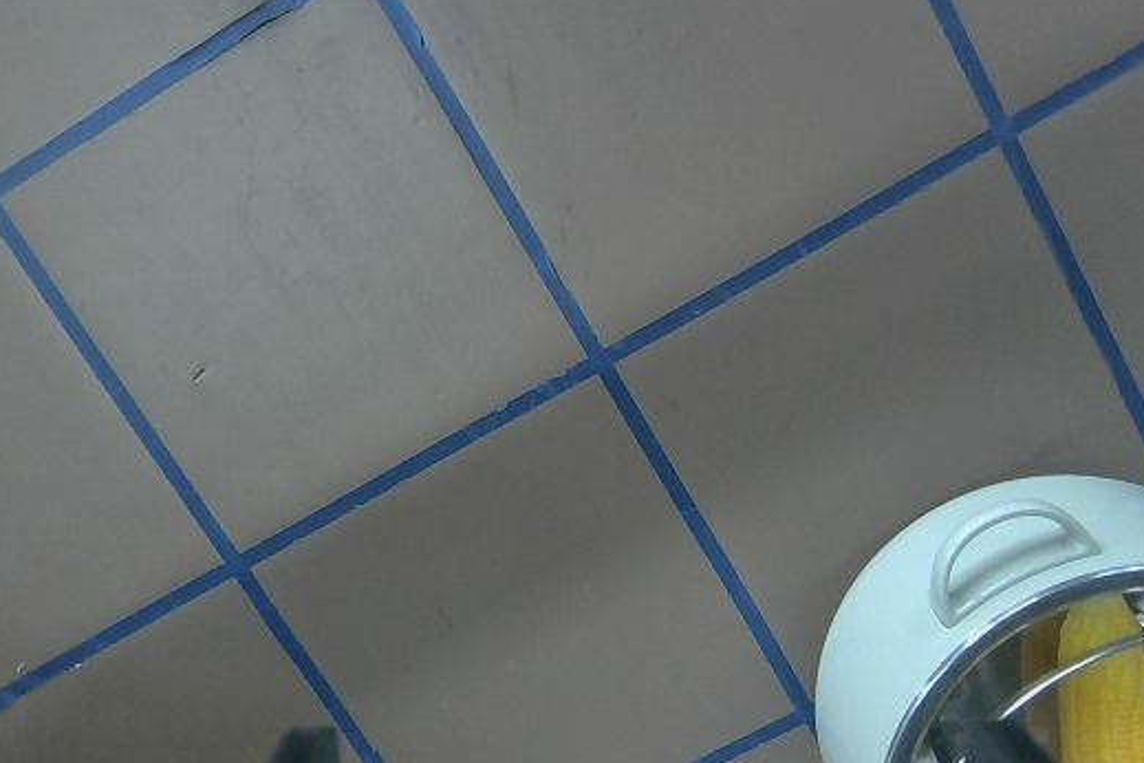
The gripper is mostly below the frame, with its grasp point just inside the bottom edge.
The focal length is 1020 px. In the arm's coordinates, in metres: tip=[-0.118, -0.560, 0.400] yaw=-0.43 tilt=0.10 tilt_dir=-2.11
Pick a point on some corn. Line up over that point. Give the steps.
Corn: at (1114, 735)
Where the gripper would land: (594, 336)
Gap right in the image ≈ 0.251 m
Gap up in the image ≈ -0.184 m
Image right, in the arm's axes = (cos(yaw), sin(yaw)) = (cos(-0.43), sin(-0.43)) = (0.909, -0.417)
Image up, in the arm's axes = (-sin(yaw), cos(yaw)) = (0.417, 0.909)
Move = gap right × image right + gap up × image up = 0.251 × (0.909, -0.417) + (-0.184) × (0.417, 0.909) = (0.151, -0.272) m
Target = tip + move = (-0.118, -0.560) + (0.151, -0.272) = (0.033, -0.832) m
Distance to move = √(0.151² + (-0.272)²) = 0.311 m
Lined up to begin with (within 0.02 m)? 0.311 ≥ 0.02, so no
